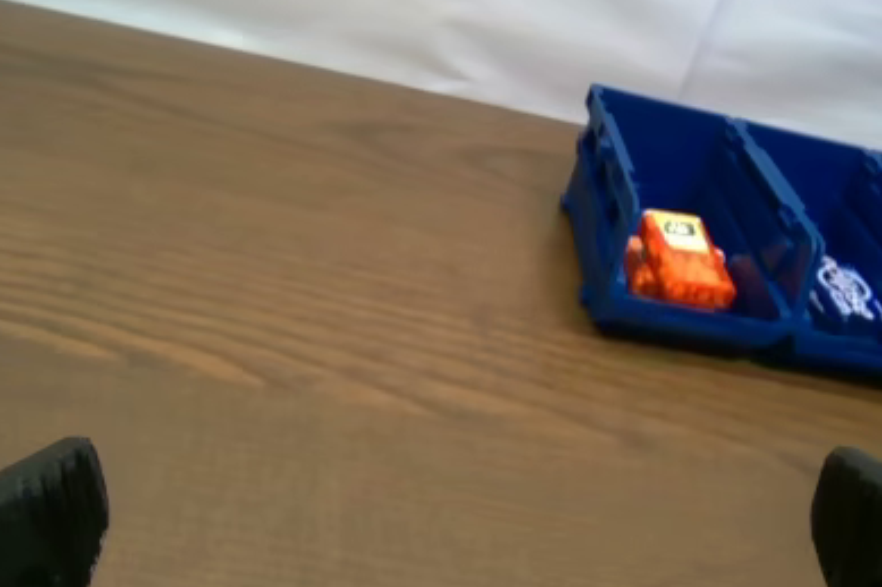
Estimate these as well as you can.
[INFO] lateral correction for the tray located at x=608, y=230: right
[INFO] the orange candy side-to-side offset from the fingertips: right: 4 inches
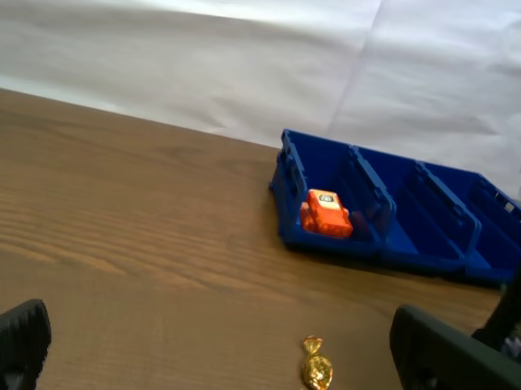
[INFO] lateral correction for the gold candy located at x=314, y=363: right
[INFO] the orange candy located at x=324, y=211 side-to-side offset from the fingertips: right: 4 inches
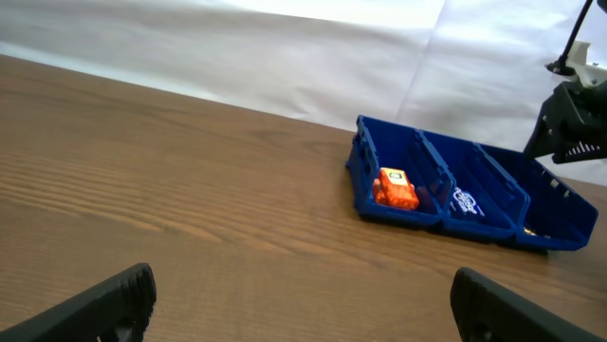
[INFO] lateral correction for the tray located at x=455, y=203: right
